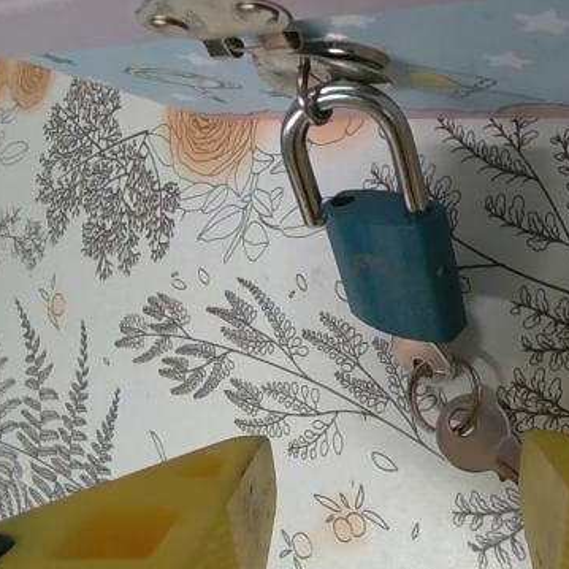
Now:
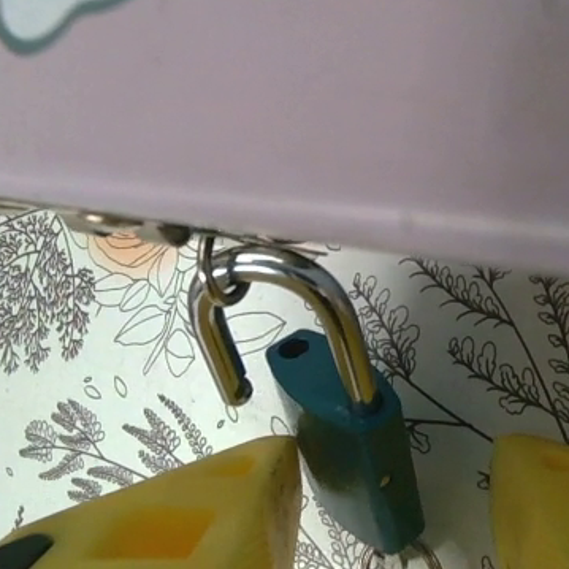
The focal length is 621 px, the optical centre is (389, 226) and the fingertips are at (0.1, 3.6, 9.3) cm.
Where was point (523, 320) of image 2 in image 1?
[546, 175]
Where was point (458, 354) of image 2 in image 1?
[493, 208]
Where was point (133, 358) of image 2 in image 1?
[215, 251]
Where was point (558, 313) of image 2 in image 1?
out of view
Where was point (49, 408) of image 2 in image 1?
[141, 303]
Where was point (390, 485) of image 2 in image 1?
[443, 277]
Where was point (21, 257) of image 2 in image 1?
[113, 180]
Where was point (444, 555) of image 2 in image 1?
[482, 370]
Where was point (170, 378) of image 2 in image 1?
[247, 262]
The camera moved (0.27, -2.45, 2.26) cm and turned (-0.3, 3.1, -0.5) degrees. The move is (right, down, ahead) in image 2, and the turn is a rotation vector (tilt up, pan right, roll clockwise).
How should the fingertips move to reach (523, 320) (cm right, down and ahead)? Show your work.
Same point in image 1: (546, 175)
Lens distortion: small
With the camera's turn undone = (546, 175) rotated by (0.3, -3.1, 0.5) degrees = (511, 174)
Parallax in y = 174 − 320 = -146 px
Pixels from centre = 174 − 226 = -52 px
Depth = (focal length × move down − pixels from centre × move ahead) ÷ parallax = (621 × (-2.45) − (-52) × 2.26) ÷ (-146) = (-1521.45 − (-117.52)) ÷ (-146) = -1403.93 ÷ (-146) = 9.6 cm
Right of the camera = (x − centre x) × depth ÷ focal length = (523 − 389) × 9.6 ÷ 621 = 2.1 cm
Down from the camera = (y − centre y) × depth ÷ focal length = (320 − 226) × 9.6 ÷ 621 = 1.5 cm
From the fingertips = (right, down, depth) − fingertips = (2.1, 1.5, 9.6) − (0.1, 3.6, 9.3) = (2.0, -2.1, 0.3) cm
Is that point where the fingertips would close? maybe
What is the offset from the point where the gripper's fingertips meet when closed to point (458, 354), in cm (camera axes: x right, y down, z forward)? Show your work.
Same point in image 1: (493, 208)
Lens distortion: small
With the camera's turn undone = (493, 208) rotated by (0.3, -3.1, 0.5) degrees = (459, 206)
Parallax in y = 206 − 354 = -148 px
Pixels from centre = 206 − 226 = -20 px
Depth = (focal length × move down − pixels from centre × move ahead) ÷ parallax = (621 × (-2.45) − (-20) × 2.26) ÷ (-148) = (-1521.45 − (-45.2)) ÷ (-148) = -1476.25 ÷ (-148) = 10.0 cm
Right of the camera = (x − centre x) × depth ÷ focal length = (458 − 389) × 10.0 ÷ 621 = 1.1 cm
Down from the camera = (y − centre y) × depth ÷ focal length = (354 − 226) × 10.0 ÷ 621 = 2.1 cm
From the fingertips = (right, down, depth) − fingertips = (1.1, 2.1, 10.0) − (0.1, 3.6, 9.3) = (1.0, -1.5, 0.7) cm
Is that point where the fingertips would close? maybe
